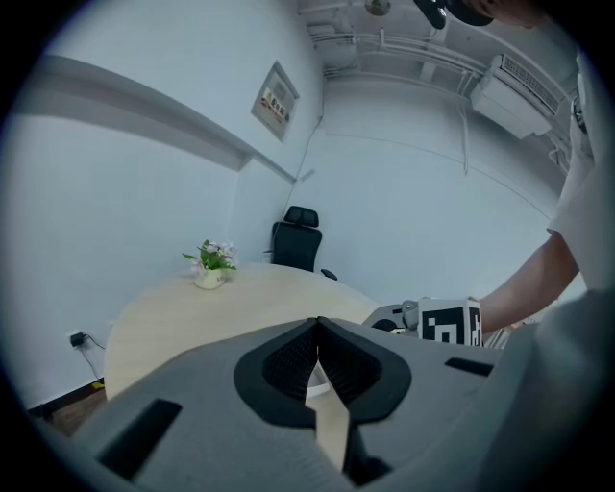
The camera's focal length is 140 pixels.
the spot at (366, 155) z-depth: 130.0 centimeters
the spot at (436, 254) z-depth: 115.3 centimeters
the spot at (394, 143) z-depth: 119.4 centimeters
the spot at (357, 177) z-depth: 135.0 centimeters
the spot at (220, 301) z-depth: 43.8 centimeters
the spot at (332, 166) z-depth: 142.0 centimeters
